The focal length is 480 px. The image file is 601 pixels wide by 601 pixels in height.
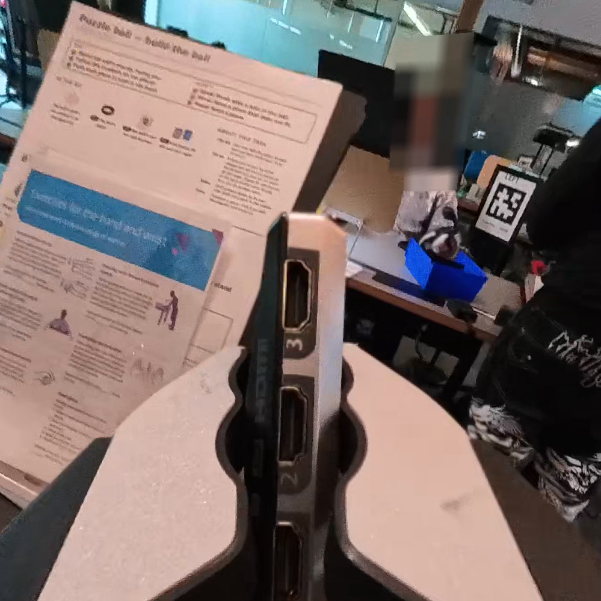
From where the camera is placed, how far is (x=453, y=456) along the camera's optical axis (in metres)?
0.087

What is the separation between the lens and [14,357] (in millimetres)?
456

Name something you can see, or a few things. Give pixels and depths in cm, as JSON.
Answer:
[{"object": "slim grey-and-black HDMI switch box", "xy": [296, 438], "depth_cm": 8.9}]

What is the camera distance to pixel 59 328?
45.3 cm

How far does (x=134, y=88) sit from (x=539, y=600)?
0.535m

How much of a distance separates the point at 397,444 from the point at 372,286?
5.019 ft

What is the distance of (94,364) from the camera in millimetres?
442

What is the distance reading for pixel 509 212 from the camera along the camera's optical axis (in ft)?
7.818

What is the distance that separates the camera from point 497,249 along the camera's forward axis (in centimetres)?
250.3

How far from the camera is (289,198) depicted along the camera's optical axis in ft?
1.484

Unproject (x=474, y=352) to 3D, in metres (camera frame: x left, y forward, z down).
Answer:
(-0.643, 1.807, 0.209)

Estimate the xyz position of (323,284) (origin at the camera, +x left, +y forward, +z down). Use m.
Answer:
(-0.004, 0.091, -0.002)

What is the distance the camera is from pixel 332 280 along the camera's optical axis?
0.301 feet
